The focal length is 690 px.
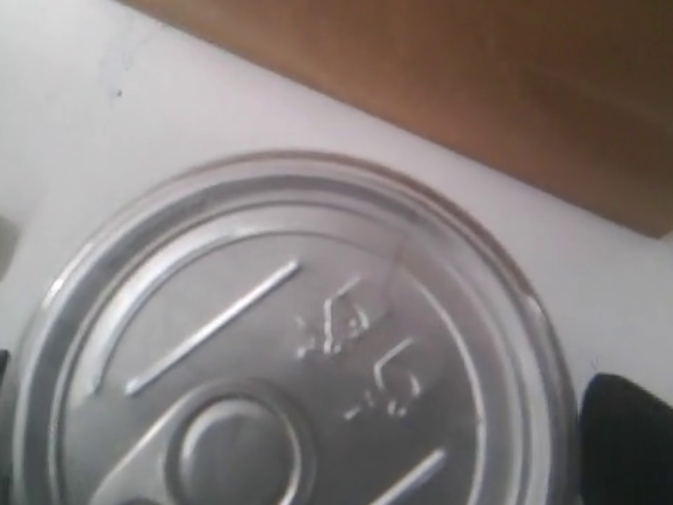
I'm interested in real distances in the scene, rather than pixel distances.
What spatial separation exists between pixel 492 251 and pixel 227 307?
0.038 metres

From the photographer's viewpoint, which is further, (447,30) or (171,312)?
(447,30)

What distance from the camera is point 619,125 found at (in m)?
0.170

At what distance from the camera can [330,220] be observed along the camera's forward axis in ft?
0.329

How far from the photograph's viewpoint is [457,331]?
0.096m

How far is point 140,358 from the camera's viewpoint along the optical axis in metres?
0.096

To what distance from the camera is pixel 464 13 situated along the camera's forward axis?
0.157 metres

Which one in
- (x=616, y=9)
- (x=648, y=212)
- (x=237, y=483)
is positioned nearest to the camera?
(x=237, y=483)

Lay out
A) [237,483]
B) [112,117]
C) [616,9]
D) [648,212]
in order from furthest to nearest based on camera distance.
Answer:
1. [112,117]
2. [648,212]
3. [616,9]
4. [237,483]

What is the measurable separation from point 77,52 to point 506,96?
0.500 ft

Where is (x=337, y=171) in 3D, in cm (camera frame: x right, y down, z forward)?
(0.0, -1.2, 10.1)

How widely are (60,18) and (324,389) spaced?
0.680ft

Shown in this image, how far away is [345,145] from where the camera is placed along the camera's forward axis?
23.3 cm

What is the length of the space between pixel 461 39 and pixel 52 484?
0.130m

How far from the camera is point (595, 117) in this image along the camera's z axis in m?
0.171

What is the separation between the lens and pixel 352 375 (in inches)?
3.77

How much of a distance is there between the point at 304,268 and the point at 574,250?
14.7 centimetres

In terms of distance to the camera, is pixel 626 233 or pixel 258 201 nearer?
pixel 258 201

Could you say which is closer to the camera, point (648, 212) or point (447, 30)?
point (447, 30)

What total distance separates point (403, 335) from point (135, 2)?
19.2 centimetres

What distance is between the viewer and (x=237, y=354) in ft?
0.316

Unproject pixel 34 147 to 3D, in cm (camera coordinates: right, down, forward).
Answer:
(-10.3, -3.6, 23.2)

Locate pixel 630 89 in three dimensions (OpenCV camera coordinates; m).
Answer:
(0.064, -0.036, 0.155)
